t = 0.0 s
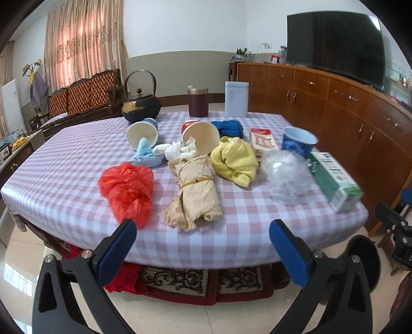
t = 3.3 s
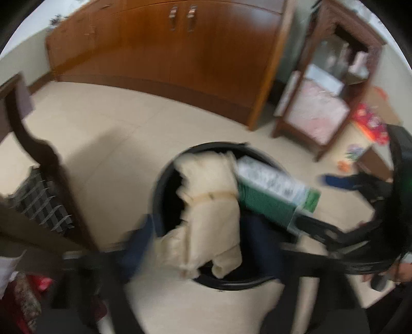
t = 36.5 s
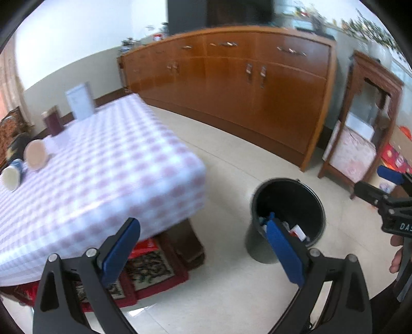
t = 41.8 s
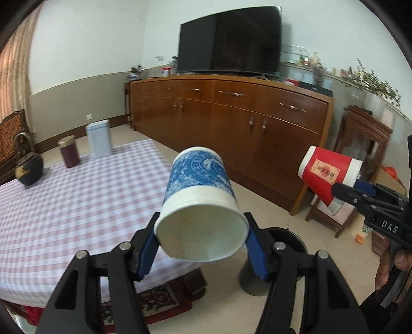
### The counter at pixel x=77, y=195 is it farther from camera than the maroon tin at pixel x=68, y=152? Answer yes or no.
no

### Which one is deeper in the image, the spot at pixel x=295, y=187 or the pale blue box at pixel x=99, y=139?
spot at pixel x=295, y=187

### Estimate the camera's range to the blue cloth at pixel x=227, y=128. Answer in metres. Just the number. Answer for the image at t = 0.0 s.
0.317

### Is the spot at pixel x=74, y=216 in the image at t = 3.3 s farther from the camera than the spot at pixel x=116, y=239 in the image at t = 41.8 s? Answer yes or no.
yes

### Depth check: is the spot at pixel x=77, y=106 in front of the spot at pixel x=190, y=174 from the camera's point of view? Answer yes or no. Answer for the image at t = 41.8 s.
no

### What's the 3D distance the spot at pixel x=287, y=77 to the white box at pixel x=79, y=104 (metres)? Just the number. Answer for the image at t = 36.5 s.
0.903

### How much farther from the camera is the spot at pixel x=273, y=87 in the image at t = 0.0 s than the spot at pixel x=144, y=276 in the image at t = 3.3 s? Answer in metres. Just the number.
0.954

